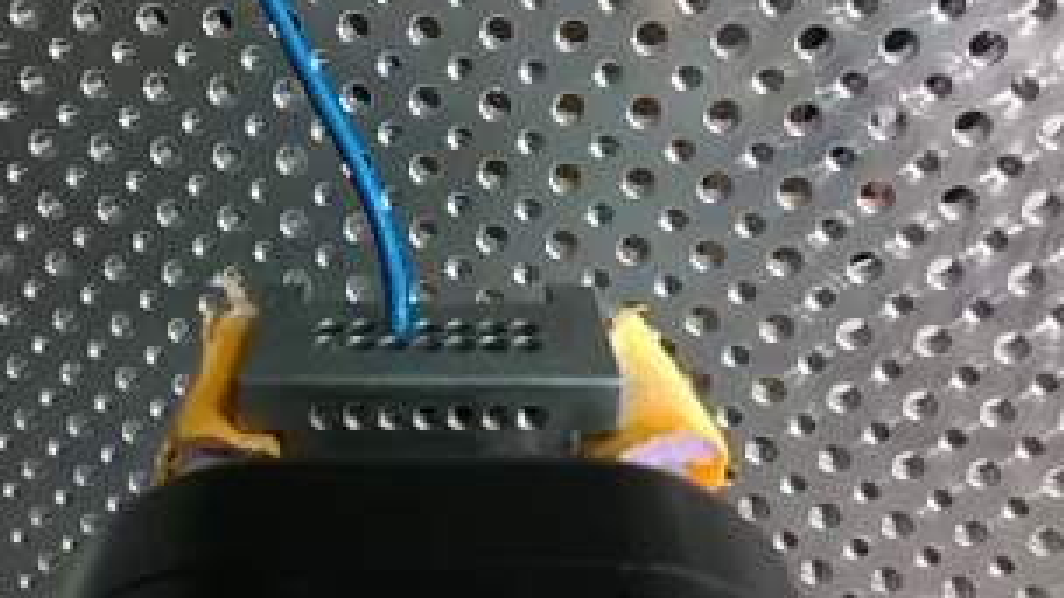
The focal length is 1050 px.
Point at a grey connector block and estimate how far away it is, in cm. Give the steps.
Position in the image: (484, 386)
Opposite edges: (239, 372), (617, 372)
Span in the image = 617 − 239 = 378 px
Physical span ≈ 4.1 cm
Depth = focal length × physical span ÷ span in the image = 1050 × 4.1 ÷ 378 = 11.4 cm
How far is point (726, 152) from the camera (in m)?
0.28
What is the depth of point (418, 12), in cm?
28.7
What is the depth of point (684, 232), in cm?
29.3
